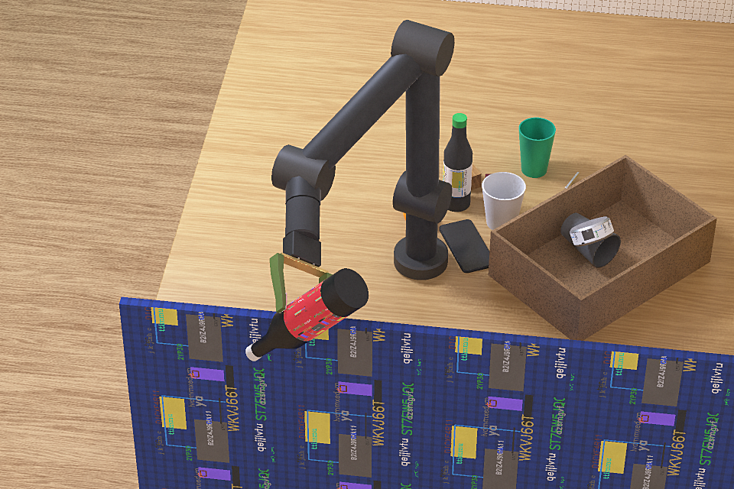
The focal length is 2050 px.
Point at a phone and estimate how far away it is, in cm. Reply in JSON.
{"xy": [466, 245], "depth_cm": 423.4}
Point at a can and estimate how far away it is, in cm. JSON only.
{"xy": [592, 231], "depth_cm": 407.1}
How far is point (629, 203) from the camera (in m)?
4.33
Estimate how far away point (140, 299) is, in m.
3.85
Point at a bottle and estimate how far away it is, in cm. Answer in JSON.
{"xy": [459, 164], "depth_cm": 423.8}
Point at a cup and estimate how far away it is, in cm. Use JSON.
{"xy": [535, 145], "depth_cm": 433.5}
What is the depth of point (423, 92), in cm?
385.6
